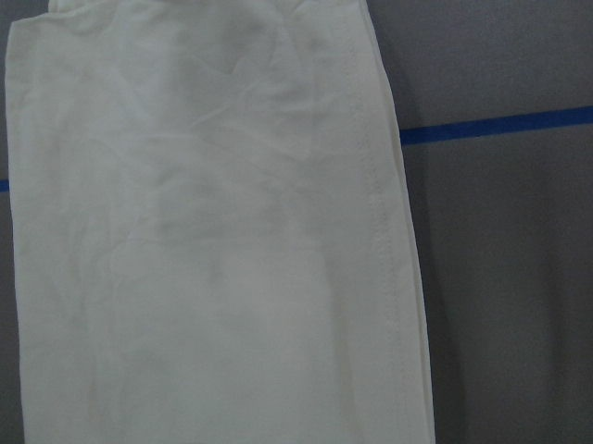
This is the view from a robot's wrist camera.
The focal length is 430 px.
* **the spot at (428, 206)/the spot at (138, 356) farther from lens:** spot at (138, 356)
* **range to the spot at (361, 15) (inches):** 10.6
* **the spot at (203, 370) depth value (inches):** 11.4
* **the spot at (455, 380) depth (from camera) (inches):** 10.0
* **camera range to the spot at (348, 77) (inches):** 10.5
